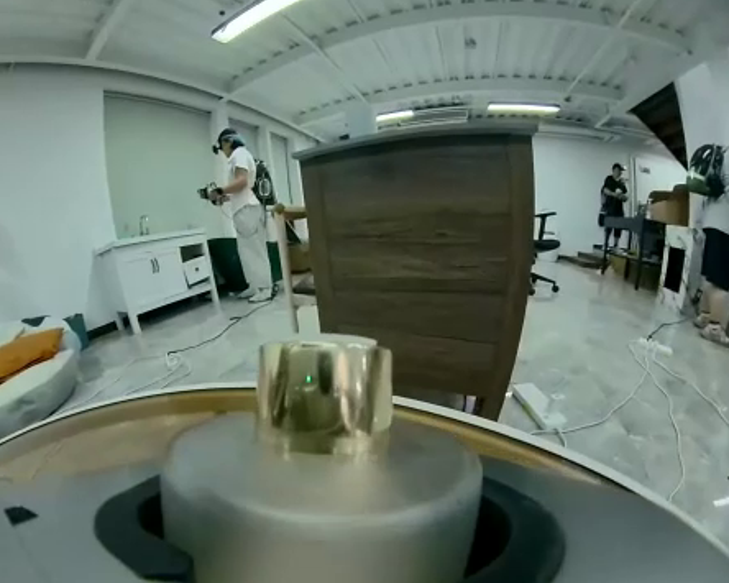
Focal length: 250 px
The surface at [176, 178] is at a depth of 2.43 meters.
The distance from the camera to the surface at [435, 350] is 0.54 meters.
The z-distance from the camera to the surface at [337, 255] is 0.55 meters.
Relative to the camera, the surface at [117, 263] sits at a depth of 1.38 meters.
